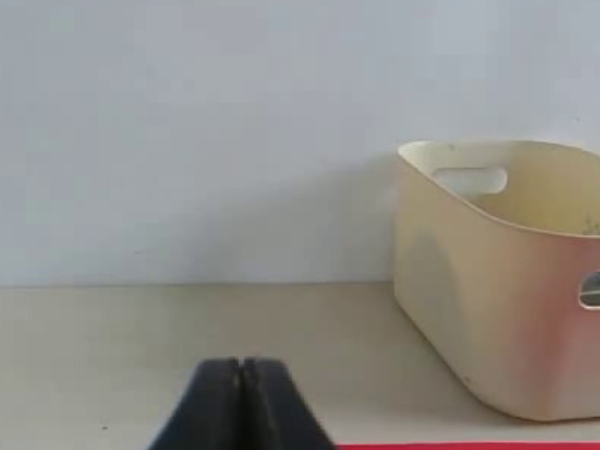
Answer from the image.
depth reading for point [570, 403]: 523 millimeters
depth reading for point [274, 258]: 709 millimeters
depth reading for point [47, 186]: 646 millimeters
